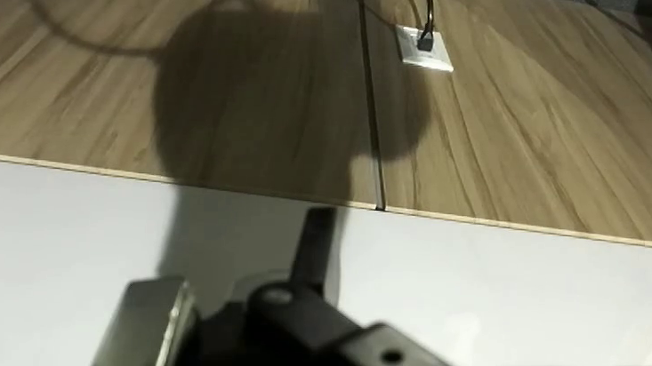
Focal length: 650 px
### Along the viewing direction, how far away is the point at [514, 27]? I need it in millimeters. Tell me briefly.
The z-distance from the camera to the point at [514, 27] is 1138 millimeters.

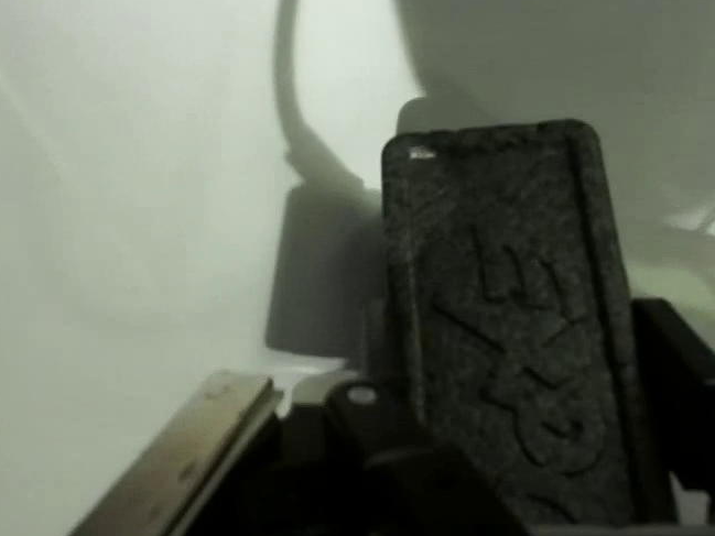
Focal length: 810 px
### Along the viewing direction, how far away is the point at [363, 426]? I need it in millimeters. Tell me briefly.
The z-distance from the camera to the point at [363, 426] is 113 millimeters.

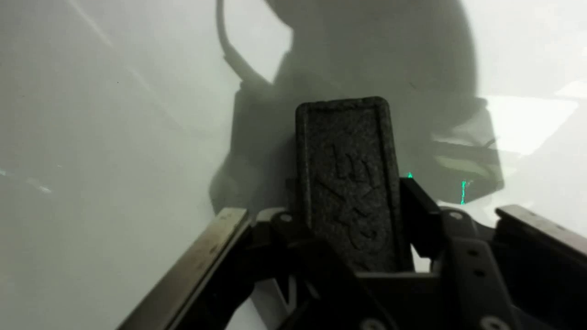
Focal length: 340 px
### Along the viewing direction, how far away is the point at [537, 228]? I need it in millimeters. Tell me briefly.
The z-distance from the camera to the point at [537, 228] is 115 millimeters.

